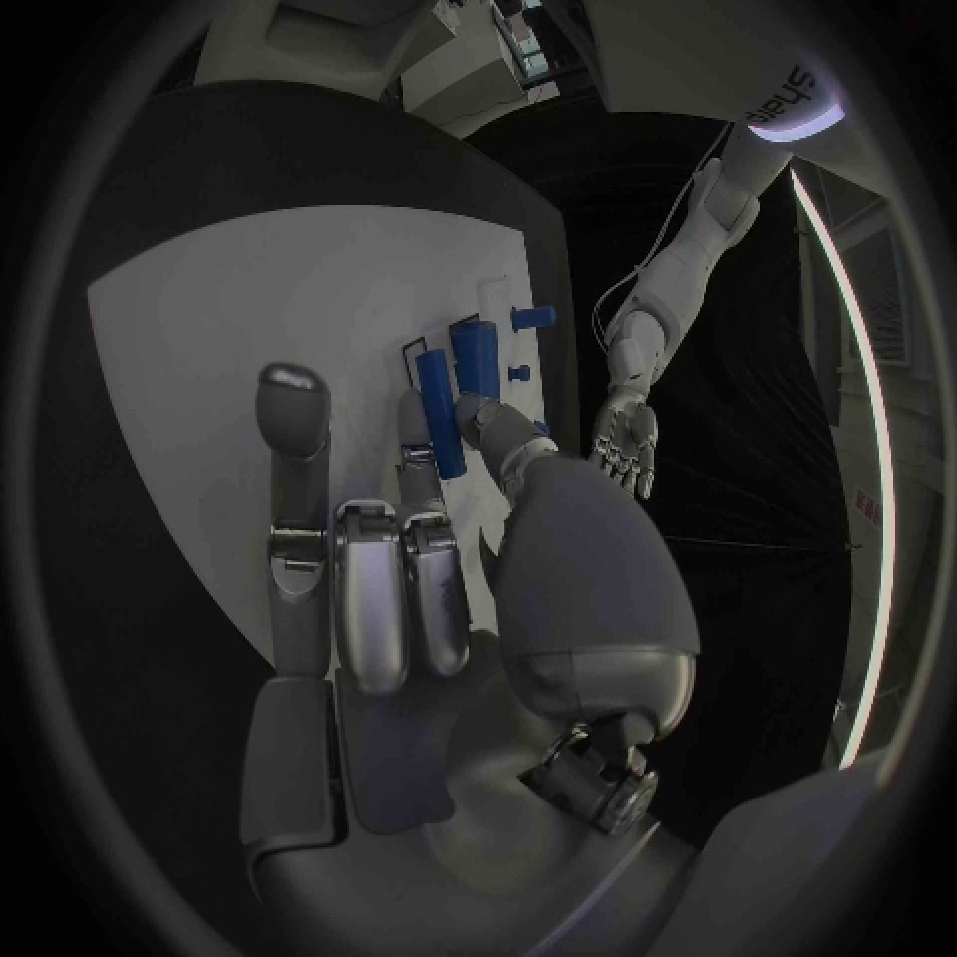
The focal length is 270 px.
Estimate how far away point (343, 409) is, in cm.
11.1
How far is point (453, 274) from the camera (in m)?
0.171
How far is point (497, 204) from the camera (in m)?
0.228
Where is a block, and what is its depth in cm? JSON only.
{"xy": [477, 359], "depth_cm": 15.0}
